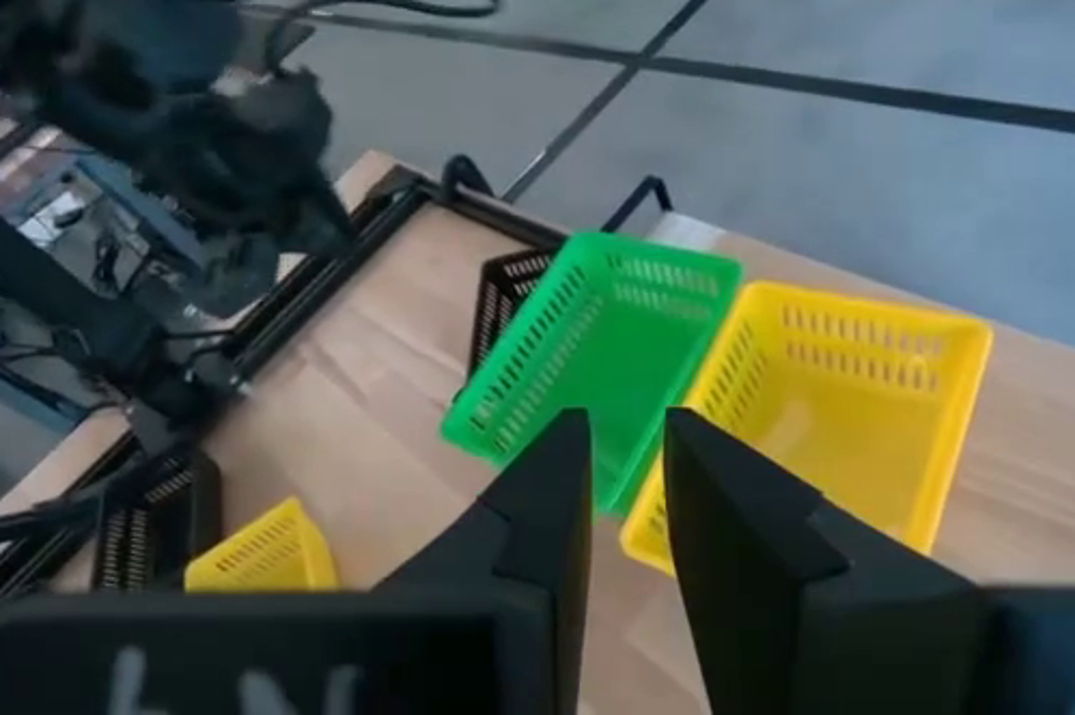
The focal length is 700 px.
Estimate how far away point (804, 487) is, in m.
0.08
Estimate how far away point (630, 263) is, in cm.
42.0
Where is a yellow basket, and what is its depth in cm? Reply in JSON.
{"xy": [836, 380], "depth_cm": 37.9}
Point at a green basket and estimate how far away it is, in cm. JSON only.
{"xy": [612, 328], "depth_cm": 43.8}
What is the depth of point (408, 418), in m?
0.68
